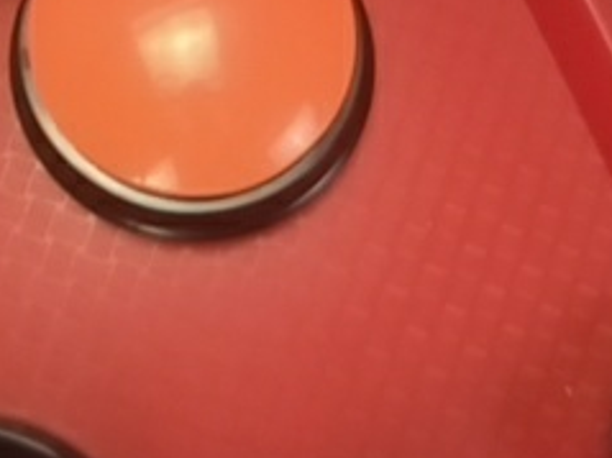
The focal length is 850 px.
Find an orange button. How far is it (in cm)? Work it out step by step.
Position in the image: (190, 26)
Edge pixels: (19, 46), (364, 46)
Size in pixels = 364 - 19 = 345 px
True size ≈ 7.3 cm
Depth = focal length × true size / size in pixels = 850 × 7.3 / 345 = 18.0 cm
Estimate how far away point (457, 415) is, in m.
0.213
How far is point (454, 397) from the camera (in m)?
0.213
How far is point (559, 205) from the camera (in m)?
0.221
